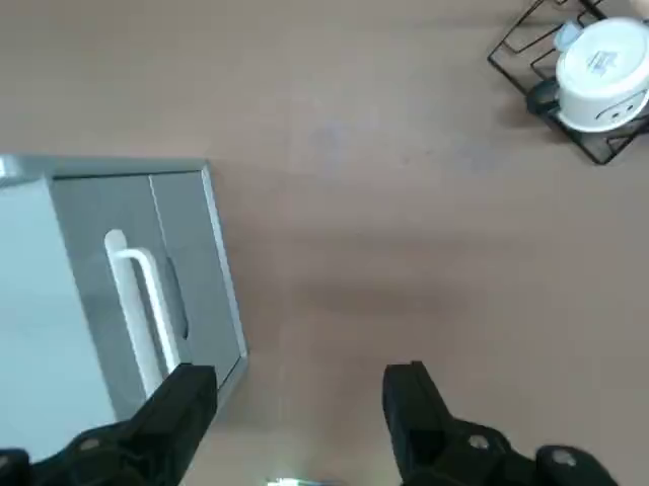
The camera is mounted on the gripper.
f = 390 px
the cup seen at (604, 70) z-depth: 40.2cm
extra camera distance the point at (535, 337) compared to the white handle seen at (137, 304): 22.8cm
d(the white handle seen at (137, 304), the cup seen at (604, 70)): 53.6cm
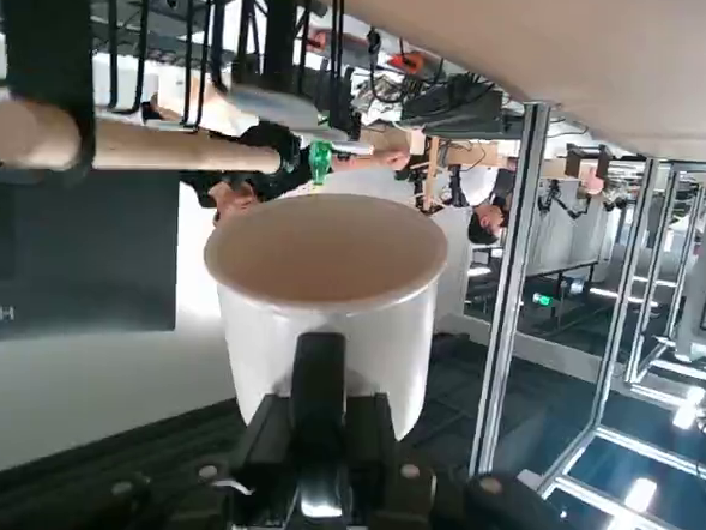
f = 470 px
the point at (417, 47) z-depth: 63.9cm
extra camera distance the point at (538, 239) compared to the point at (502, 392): 618.1cm
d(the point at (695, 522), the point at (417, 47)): 494.4cm
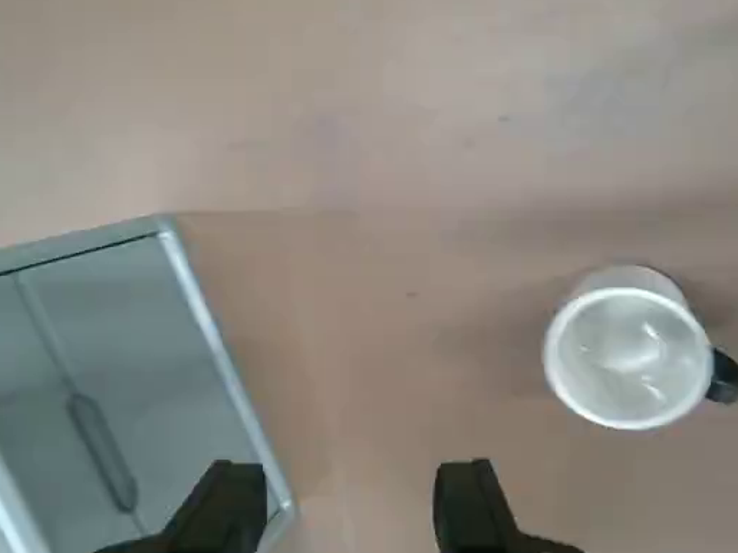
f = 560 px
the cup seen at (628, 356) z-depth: 41.7cm
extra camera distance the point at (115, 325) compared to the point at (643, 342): 7.6cm
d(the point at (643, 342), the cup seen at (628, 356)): 1.6cm
